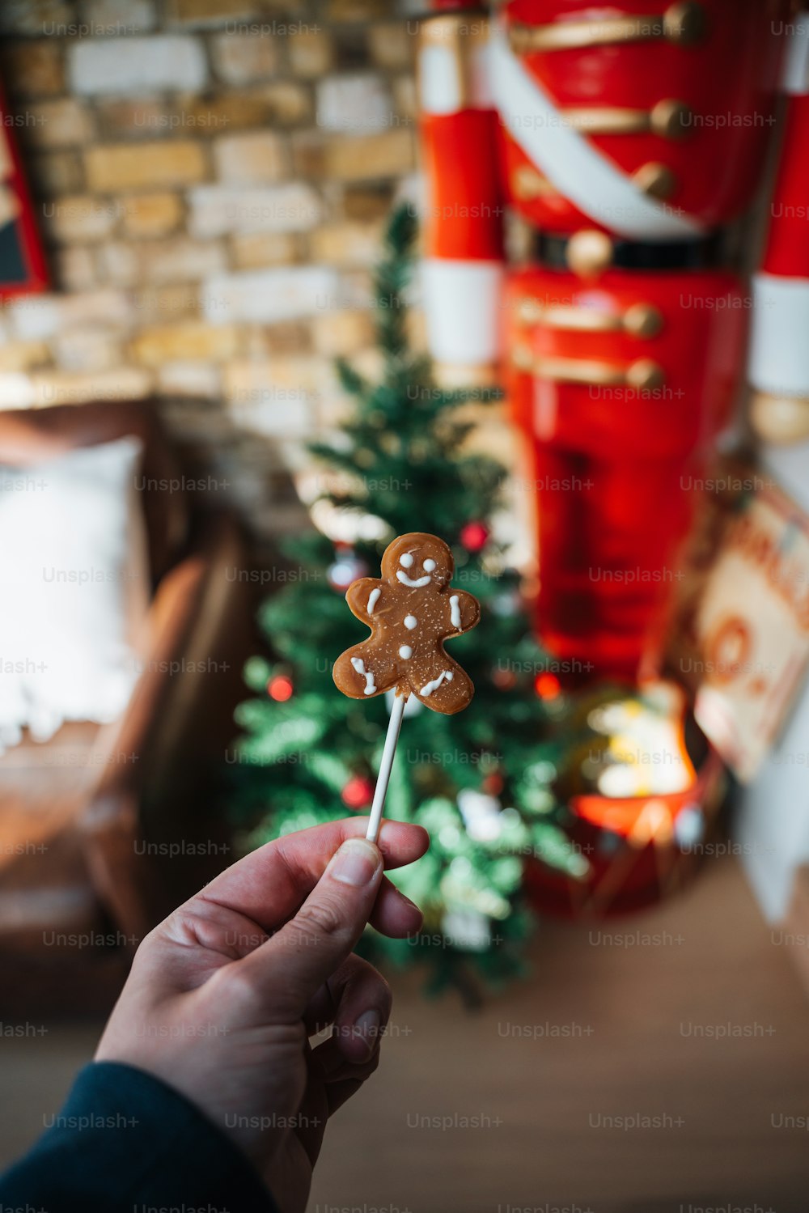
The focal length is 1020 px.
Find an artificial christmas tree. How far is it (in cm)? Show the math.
Position in the image: (437, 753)
Edge pixels: (395, 214), (442, 984)
Size in pixels = √((442 - 395)² + (984 - 214)²) = 771 px
Physical size ≈ 110.1 cm
Depth = focal length × physical size / size in pixels = 1020 × 110.1 / 771 = 145.7 cm
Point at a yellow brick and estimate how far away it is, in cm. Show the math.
Position in the image: (145, 165)
Edge pixels: (86, 170), (204, 162)
Size in pixels = √((204 - 86)² + (170 - 162)²) = 118 px
Physical size ≈ 19.8 cm
Depth = focal length × physical size / size in pixels = 1020 × 19.8 / 118 = 171.2 cm
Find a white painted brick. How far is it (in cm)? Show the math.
Position in the image: (137, 65)
Edge pixels: (69, 67), (206, 63)
Size in pixels = √((206 - 69)² + (67 - 63)²) = 137 px
Physical size ≈ 22.0 cm
Depth = focal length × physical size / size in pixels = 1020 × 22.0 / 137 = 163.8 cm
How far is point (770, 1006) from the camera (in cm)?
164.5
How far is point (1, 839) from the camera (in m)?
1.44
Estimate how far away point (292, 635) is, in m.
1.45
